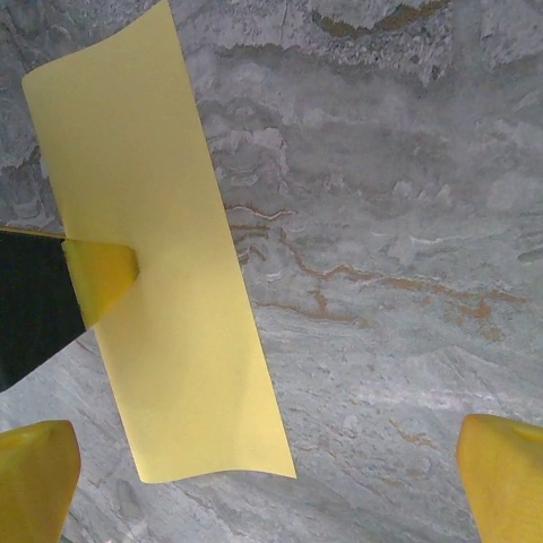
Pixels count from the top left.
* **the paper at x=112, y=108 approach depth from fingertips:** 14.7 cm
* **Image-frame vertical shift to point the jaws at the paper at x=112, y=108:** Up
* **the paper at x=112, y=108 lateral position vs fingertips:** 7.1 cm left
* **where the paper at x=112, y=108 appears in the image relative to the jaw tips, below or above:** Above
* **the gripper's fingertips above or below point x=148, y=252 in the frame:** Below
